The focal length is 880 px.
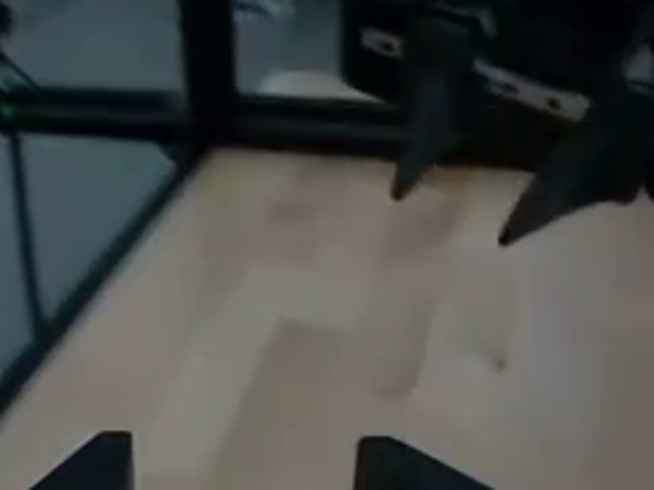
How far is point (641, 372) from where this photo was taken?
1.626 feet

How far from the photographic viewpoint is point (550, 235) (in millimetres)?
620

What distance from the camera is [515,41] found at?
401mm

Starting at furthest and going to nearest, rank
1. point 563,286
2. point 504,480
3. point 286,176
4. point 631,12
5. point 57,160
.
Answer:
point 57,160 → point 286,176 → point 563,286 → point 504,480 → point 631,12

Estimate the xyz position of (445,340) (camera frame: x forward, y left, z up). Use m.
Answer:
(0.517, -0.064, -0.055)

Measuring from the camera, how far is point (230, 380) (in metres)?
0.483

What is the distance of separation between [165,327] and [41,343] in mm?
76

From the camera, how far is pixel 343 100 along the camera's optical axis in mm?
774

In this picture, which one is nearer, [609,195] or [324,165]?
[609,195]

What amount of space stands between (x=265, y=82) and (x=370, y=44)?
365 mm

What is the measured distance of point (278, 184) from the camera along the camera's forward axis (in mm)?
687

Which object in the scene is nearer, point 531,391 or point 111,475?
point 111,475

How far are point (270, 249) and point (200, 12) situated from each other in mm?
214

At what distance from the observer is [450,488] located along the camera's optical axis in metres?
0.091

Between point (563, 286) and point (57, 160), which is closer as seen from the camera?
point (563, 286)

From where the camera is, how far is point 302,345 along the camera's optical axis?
0.511m

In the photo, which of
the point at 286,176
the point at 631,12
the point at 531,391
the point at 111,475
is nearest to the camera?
the point at 111,475

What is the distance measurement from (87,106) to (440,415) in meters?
0.472

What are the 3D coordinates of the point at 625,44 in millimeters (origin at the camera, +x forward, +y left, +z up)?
(386, -116, 79)

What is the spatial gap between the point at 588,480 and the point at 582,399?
5.8 cm

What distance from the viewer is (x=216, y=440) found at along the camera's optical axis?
441mm

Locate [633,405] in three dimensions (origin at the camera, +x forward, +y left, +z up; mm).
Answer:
(472, -151, -82)

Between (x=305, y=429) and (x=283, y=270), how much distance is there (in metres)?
0.152
